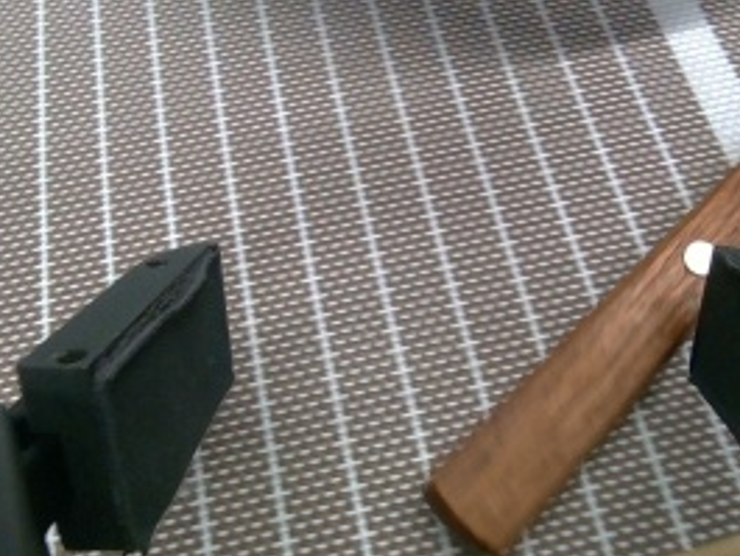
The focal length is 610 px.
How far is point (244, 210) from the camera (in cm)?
12.2
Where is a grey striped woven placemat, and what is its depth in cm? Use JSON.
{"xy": [434, 127], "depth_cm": 12.9}
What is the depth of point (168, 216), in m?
0.122
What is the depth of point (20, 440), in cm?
6.5
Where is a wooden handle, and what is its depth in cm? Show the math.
Position in the image: (501, 476)
Edge pixels: (599, 306), (664, 363)
Size in pixels = sqrt((664 - 599)^2 + (363 - 306)^2) = 86 px
Real size ≈ 1.4 cm
Distance = focal length * real size / size in pixels = 610 * 1.4 / 86 = 9.9 cm
